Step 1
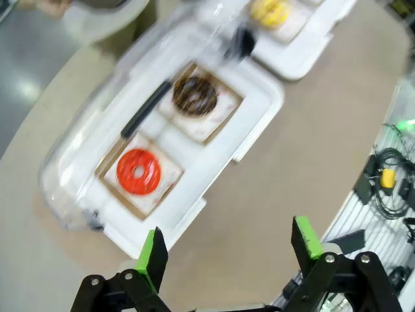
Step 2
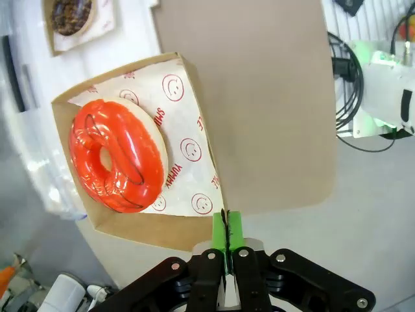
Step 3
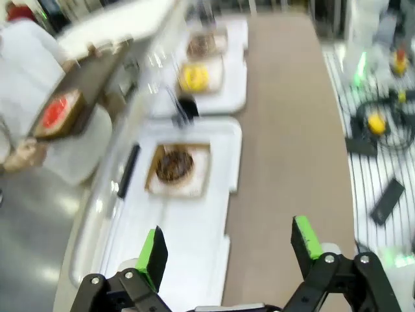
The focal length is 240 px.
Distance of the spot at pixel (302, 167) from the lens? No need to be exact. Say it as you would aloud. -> fifty centimetres
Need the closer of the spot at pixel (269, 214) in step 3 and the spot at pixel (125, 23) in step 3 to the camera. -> the spot at pixel (269, 214) in step 3
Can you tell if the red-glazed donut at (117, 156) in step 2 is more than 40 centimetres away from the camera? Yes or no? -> no
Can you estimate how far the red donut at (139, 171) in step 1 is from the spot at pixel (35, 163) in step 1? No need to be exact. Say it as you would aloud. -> thirty centimetres
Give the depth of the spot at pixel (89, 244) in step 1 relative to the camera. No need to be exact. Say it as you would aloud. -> forty-six centimetres
